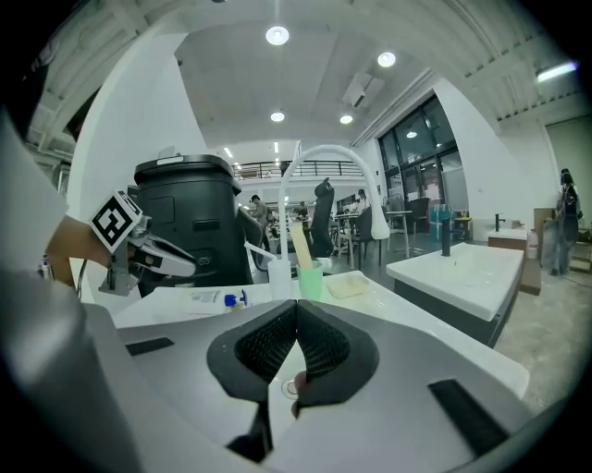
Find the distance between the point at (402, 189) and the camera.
4.23 meters
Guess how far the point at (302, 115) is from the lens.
4.75 meters
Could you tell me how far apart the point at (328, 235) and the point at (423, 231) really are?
1.93 meters
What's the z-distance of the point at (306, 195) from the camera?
6.07 meters
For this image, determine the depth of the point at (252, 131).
5.05 meters
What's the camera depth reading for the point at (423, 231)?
1.91 meters
